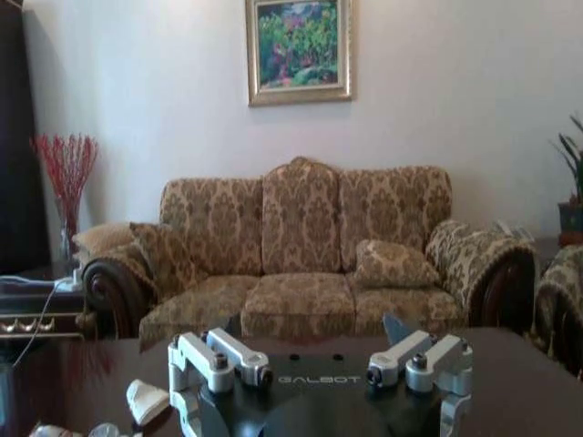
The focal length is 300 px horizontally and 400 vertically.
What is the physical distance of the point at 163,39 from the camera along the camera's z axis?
2263mm

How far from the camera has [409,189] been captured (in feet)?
6.341

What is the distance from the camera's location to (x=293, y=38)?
219.1 cm

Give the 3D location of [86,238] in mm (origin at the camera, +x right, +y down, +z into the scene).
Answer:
(-1384, 73, 1934)

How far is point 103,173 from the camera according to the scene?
2.390 metres

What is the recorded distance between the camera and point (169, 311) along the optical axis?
1479 mm

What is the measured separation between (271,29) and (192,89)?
2.306 ft

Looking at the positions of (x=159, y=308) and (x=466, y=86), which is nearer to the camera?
(x=159, y=308)

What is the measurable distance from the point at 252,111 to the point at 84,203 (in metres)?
1.523

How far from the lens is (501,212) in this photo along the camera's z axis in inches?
86.52

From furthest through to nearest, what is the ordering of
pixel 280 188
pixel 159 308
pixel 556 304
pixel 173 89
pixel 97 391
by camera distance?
1. pixel 173 89
2. pixel 280 188
3. pixel 159 308
4. pixel 556 304
5. pixel 97 391

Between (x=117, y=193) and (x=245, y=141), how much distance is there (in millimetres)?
1117

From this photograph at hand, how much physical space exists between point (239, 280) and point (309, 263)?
462 millimetres

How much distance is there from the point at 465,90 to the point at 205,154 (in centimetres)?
199.4

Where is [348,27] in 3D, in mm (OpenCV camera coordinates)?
(386, -1076, 2140)

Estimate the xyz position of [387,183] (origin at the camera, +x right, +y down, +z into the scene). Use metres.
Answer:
(0.612, -0.204, 1.958)

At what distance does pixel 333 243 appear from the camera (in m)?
1.965

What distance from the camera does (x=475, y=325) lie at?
4.490ft

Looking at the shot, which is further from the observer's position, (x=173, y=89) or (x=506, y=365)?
(x=173, y=89)

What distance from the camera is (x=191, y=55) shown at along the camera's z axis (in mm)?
2262

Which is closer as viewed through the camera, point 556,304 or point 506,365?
point 506,365

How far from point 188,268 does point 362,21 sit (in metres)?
1.790

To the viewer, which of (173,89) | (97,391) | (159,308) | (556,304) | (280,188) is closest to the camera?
(97,391)
